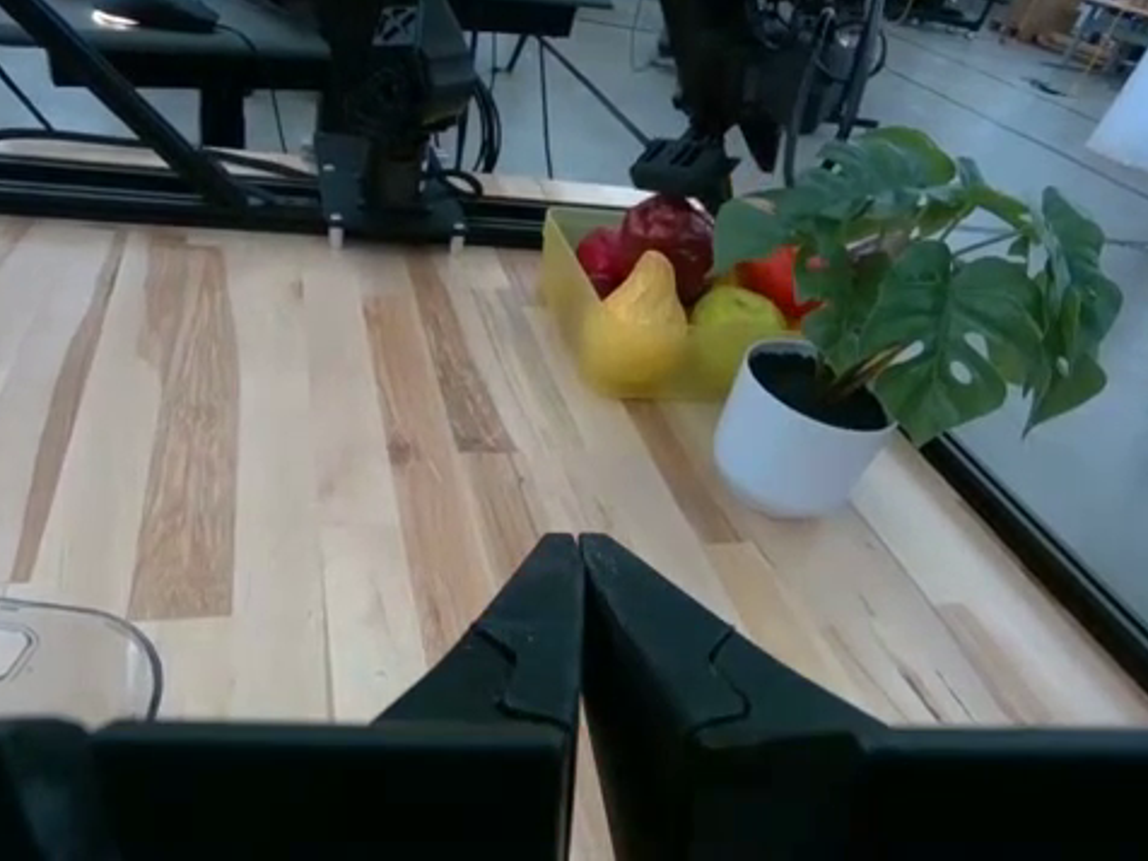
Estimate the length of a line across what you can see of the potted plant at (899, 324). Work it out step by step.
Physical span ~ 15.5 cm
Opposite edges: (828, 146), (942, 429)
Span in the image = sqrt((942 - 828)**2 + (429 - 146)**2) = 305 px
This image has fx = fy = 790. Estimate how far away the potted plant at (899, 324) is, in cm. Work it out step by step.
Depth = focal length * physical span / span in the image = 790 * 15.5 / 305 = 40.1 cm
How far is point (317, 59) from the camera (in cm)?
89.7
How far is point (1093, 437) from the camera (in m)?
2.469
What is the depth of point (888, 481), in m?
0.557
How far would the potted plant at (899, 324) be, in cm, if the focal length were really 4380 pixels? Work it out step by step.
Depth = focal length * physical span / span in the image = 4380 * 15.5 / 305 = 222.6 cm
